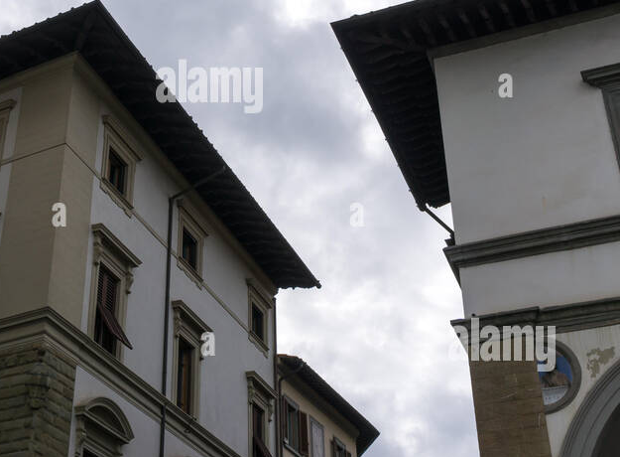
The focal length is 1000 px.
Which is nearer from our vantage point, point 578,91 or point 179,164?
point 578,91

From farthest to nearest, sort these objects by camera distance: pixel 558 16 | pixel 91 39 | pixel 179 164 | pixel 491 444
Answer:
pixel 179 164 → pixel 91 39 → pixel 558 16 → pixel 491 444

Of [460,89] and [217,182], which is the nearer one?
[460,89]

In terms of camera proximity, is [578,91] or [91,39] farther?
[91,39]

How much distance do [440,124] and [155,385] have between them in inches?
334

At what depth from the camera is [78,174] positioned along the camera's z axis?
18.8 metres

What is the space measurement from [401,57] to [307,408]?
19.1 meters

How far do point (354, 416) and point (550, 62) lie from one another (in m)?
23.1

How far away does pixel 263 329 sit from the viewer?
27.3 m

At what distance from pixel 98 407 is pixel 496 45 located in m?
9.08

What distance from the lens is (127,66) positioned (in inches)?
803

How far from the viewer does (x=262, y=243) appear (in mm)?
26714

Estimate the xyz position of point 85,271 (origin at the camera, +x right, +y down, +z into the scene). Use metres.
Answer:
(-4.15, 0.81, 18.27)

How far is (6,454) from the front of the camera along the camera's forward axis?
51.0 feet

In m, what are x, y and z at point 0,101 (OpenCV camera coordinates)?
(-6.37, -2.58, 19.91)

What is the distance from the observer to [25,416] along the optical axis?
15770 millimetres

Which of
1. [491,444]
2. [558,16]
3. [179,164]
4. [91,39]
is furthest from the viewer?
[179,164]

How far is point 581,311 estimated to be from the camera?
1222cm

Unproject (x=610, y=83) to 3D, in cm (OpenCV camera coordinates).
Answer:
(397, -194, 1358)

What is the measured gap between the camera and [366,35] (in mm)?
14658

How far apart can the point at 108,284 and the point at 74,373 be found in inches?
98.6

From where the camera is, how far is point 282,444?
26280mm

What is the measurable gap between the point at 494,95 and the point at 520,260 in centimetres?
259
